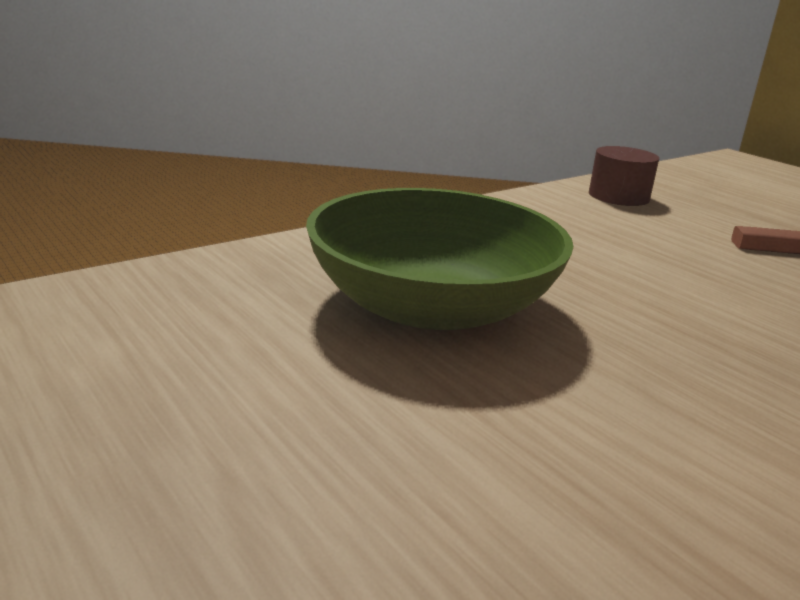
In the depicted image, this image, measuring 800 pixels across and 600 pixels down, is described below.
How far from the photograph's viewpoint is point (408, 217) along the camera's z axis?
11.84 inches

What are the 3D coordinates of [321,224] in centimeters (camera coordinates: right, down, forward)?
(-2.9, -2.8, 26.7)

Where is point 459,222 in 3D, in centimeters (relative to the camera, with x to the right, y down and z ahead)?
(2.5, -3.2, 30.1)

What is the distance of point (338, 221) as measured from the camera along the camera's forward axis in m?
0.281

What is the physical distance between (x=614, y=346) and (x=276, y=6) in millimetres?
3011

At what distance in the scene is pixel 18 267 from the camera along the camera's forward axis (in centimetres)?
207.3

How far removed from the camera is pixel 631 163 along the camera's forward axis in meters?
0.388

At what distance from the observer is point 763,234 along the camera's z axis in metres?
0.344

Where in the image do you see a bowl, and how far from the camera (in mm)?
(438, 251), 299 mm

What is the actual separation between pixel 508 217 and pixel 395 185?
2.760 metres

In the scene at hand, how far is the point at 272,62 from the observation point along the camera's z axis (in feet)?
10.002

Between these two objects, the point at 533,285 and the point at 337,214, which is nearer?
the point at 533,285

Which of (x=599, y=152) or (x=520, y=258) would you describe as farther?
(x=599, y=152)

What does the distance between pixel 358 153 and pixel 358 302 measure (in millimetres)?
3019

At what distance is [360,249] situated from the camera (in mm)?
286

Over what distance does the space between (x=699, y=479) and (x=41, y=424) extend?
0.173 m

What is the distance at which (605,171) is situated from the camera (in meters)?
0.397

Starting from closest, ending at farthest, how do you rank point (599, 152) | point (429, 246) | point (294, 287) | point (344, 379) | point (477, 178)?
point (344, 379) → point (294, 287) → point (429, 246) → point (599, 152) → point (477, 178)
